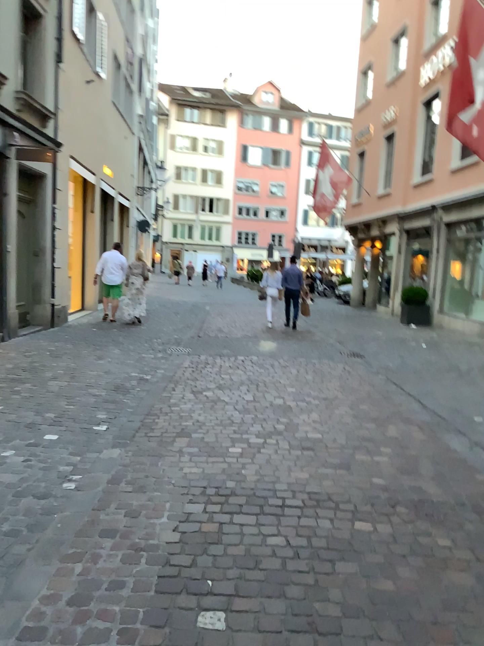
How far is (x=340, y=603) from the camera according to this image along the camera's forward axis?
2.16 metres

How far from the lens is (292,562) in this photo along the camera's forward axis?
245cm

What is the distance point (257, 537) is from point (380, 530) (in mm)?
675

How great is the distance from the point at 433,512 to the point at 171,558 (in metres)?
1.58

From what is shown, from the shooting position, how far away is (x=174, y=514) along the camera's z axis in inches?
114

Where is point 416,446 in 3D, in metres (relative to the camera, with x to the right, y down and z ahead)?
(1.41, 1.05, 4.30)

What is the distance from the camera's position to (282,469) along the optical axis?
361 centimetres

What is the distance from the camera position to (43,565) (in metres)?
2.41

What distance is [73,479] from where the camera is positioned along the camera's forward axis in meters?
3.33

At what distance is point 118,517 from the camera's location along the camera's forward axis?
2.85m

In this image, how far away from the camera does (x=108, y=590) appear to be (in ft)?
7.19

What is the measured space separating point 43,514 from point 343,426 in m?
2.72

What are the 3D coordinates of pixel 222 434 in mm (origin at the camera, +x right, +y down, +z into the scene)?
(-156, 961, 4344)

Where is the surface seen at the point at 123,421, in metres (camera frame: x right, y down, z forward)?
(-1.00, 0.90, 4.54)

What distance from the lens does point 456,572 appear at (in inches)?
97.0
